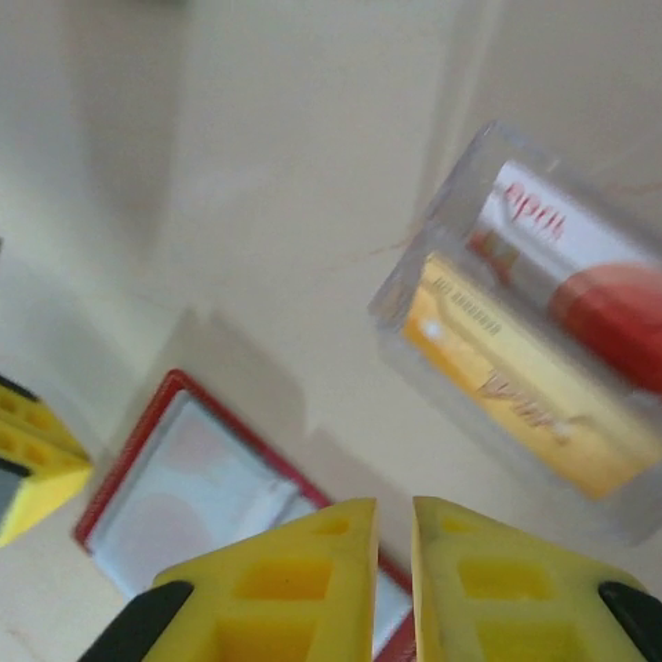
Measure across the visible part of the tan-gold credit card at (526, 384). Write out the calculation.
Real size ~ 8.5 cm
Endpoints: (415, 292), (635, 475)
Size in the image = sqrt((635 - 415)**2 + (475 - 292)**2) = 286 px
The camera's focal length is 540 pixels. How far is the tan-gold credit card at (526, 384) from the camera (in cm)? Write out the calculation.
Distance from the camera = focal length * real size / size in the image = 540 * 8.5 / 286 = 16.0 cm
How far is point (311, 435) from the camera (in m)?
0.227
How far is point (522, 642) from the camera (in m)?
0.059
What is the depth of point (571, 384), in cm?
15.2
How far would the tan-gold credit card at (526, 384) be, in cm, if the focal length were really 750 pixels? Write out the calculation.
Distance from the camera = focal length * real size / size in the image = 750 * 8.5 / 286 = 22.3 cm
